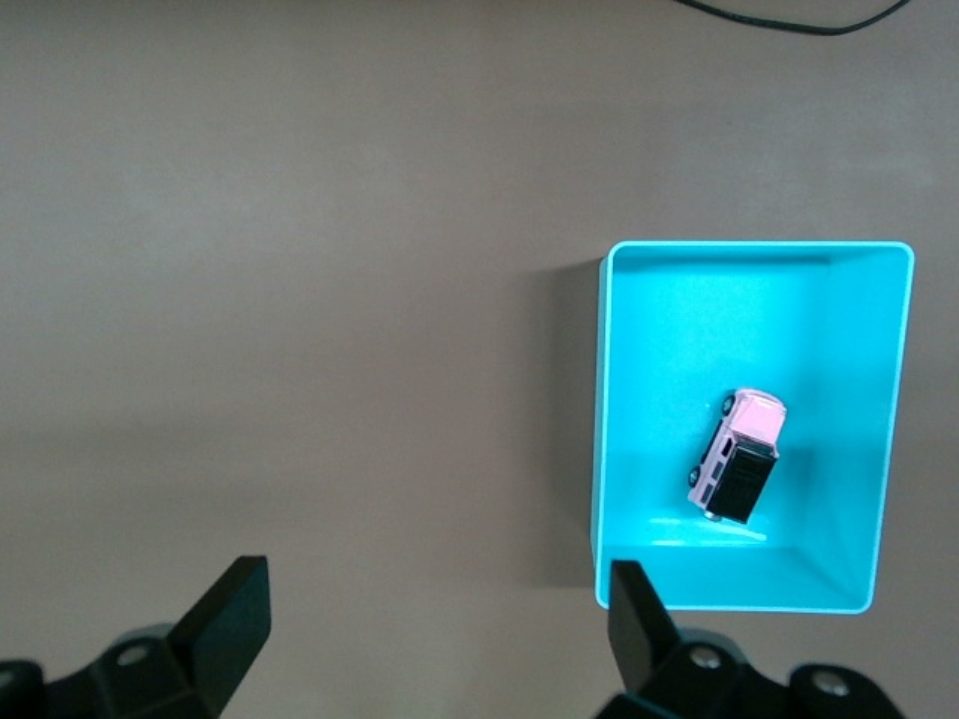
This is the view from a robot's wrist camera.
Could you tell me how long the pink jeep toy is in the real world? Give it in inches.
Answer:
about 5.1 in
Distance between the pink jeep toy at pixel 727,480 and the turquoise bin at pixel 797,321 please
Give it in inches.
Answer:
about 6.6 in
